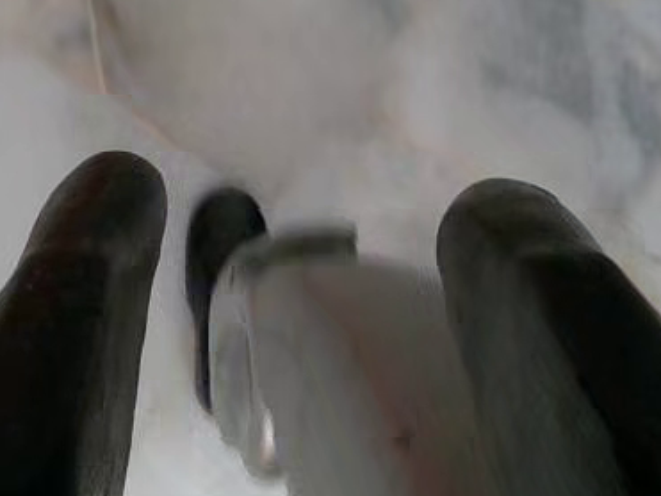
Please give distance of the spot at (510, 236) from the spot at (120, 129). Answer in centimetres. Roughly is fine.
55 centimeters

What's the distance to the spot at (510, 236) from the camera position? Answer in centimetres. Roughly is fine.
9 centimeters

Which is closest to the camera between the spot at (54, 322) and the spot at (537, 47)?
The spot at (54, 322)

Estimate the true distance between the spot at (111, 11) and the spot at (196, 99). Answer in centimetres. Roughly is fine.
10 centimeters

